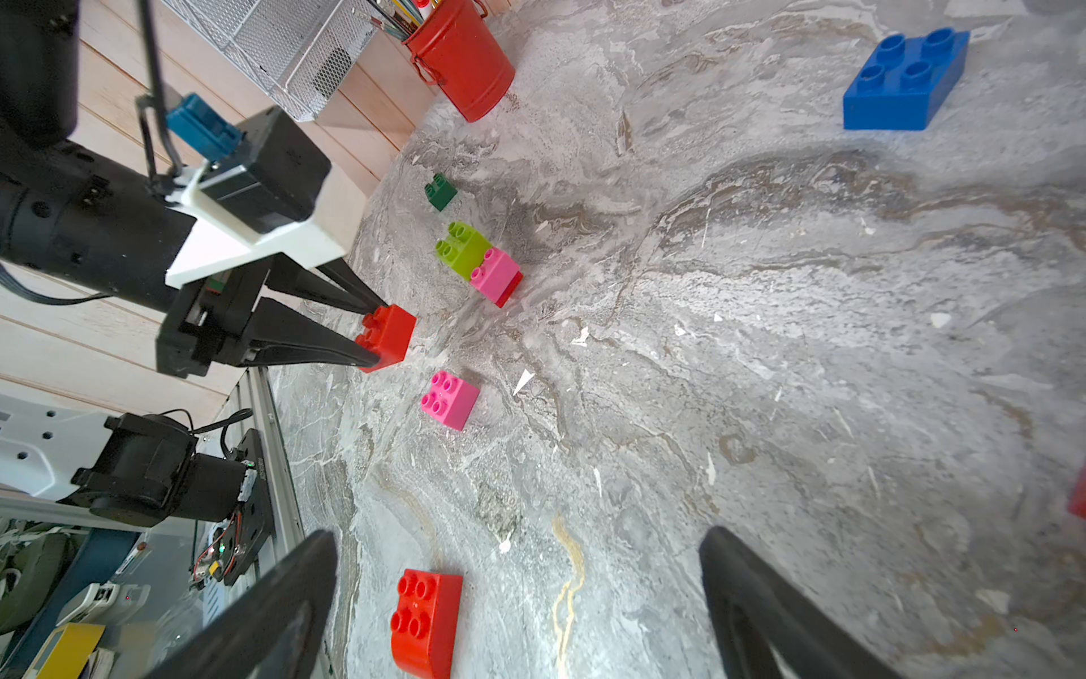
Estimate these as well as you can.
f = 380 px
In centimeters, what is the displacement from the camera's optical center to the small lego assembly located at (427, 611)? Use the axes x right, y up, z backward. (-5.2, -14.3, -21.0)
